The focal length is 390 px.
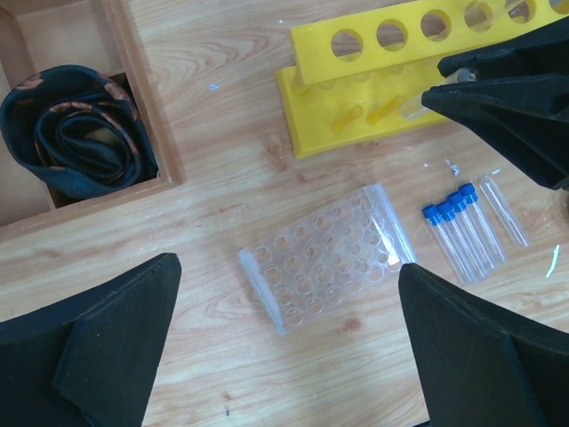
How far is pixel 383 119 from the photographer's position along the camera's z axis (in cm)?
33.6

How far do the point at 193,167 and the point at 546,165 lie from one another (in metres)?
0.26

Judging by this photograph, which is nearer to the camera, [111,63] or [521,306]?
[111,63]

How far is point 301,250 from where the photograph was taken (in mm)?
343

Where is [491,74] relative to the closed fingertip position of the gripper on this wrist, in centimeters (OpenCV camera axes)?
(9.9, -8.7, 3.4)

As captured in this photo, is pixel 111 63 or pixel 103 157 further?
pixel 111 63

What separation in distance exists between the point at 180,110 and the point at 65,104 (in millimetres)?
94

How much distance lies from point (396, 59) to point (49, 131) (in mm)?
245

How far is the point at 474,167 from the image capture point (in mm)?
358

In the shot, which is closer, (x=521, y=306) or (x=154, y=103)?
(x=154, y=103)

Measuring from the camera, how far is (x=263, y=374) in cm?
34.7

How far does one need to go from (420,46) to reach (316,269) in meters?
0.20

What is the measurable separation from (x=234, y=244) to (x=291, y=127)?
114mm

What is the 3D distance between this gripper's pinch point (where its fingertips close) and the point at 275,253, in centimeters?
19.4

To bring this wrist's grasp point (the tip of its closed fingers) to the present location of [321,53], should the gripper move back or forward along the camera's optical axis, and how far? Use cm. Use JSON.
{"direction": "forward", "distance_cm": 10.3}

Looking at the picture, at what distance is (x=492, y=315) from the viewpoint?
89 mm

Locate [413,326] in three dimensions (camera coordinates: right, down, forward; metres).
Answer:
(0.044, 0.038, 0.128)

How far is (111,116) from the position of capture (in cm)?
26.3

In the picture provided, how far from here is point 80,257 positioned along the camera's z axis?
0.33m

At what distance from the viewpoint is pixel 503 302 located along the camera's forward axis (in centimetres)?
36.5

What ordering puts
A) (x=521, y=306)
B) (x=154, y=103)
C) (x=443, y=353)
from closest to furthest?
(x=443, y=353) < (x=154, y=103) < (x=521, y=306)

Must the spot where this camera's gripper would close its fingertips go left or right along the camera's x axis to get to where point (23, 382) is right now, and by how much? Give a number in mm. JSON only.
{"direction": "left", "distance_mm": 46}

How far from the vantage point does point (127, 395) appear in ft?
0.35

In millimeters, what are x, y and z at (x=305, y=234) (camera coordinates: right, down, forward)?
(19, 19, 343)

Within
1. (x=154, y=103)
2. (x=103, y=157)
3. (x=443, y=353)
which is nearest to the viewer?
(x=443, y=353)

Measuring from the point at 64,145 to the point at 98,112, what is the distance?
39 millimetres

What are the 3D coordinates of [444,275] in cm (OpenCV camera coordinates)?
(15.1, 5.9, 36.0)
